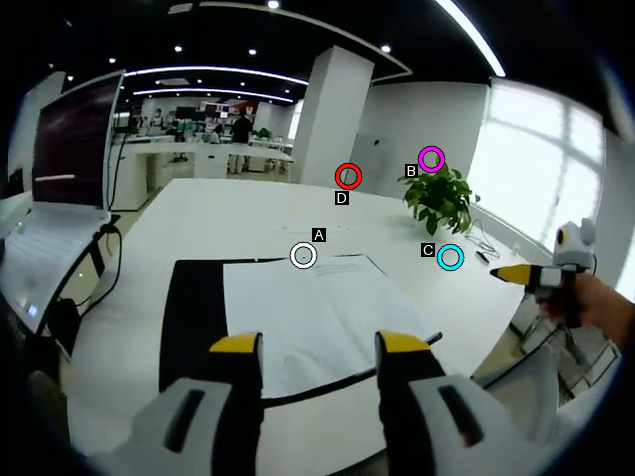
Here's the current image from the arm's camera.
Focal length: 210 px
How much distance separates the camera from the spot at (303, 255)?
51.9 centimetres
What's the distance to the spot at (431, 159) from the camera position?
250.3 centimetres
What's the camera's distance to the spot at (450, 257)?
73.3 centimetres
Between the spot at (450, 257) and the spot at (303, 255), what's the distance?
61.4 centimetres
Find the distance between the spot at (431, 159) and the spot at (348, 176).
187.6 centimetres
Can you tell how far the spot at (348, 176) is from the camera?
409.6 centimetres
